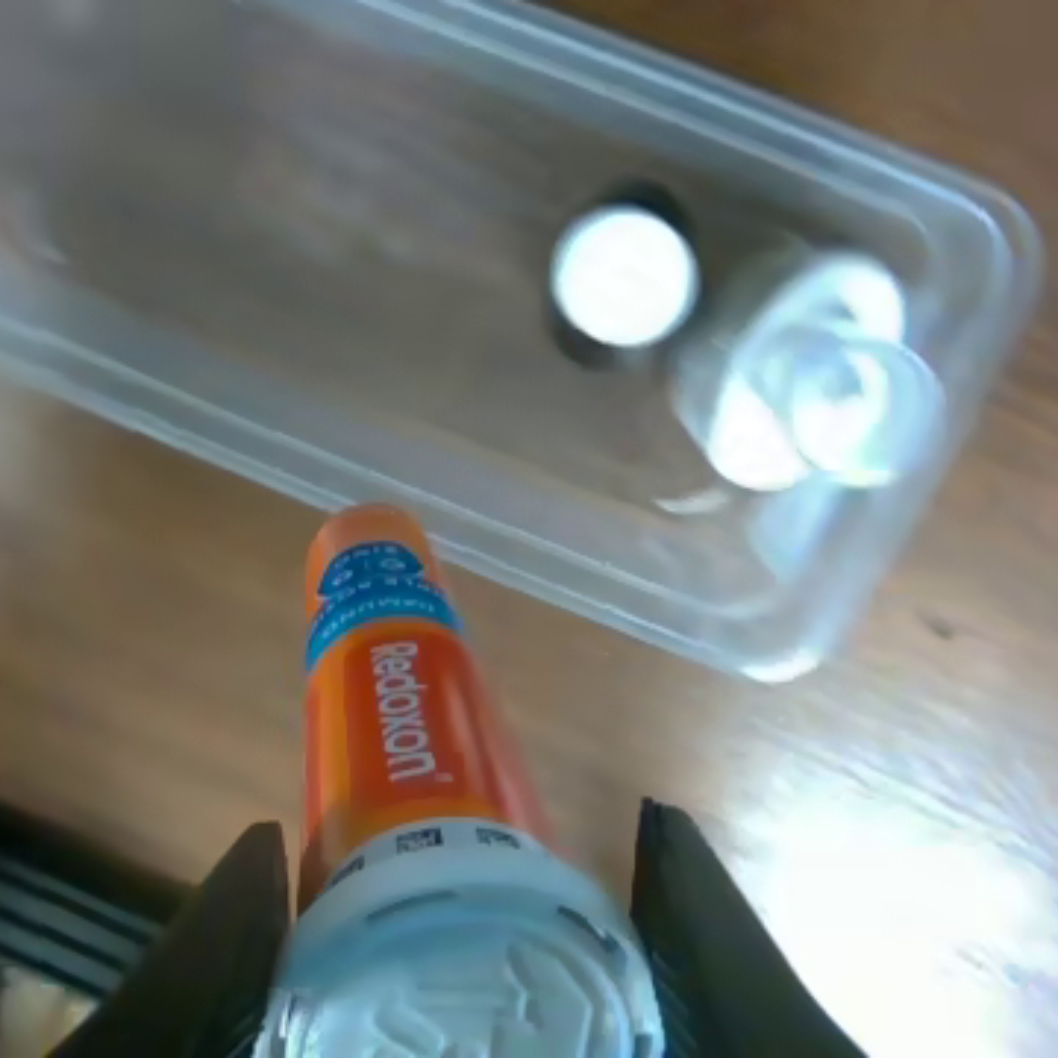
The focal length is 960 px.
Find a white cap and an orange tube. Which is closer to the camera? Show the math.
White cap: pixel (465, 956), depth: about 7.6 cm
Orange tube: pixel (412, 759), depth: about 9.7 cm
Depths: 7.6 < 9.7
Closer to the camera: white cap
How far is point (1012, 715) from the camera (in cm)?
34.5
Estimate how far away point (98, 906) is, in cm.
41.6
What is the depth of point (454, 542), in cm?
36.3
